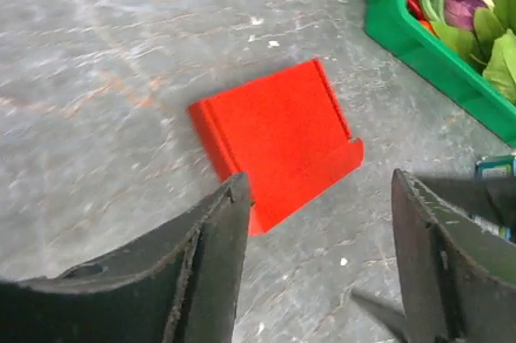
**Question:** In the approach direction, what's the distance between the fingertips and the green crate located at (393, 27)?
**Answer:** about 12.1 inches

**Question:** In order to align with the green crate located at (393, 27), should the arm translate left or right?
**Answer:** right

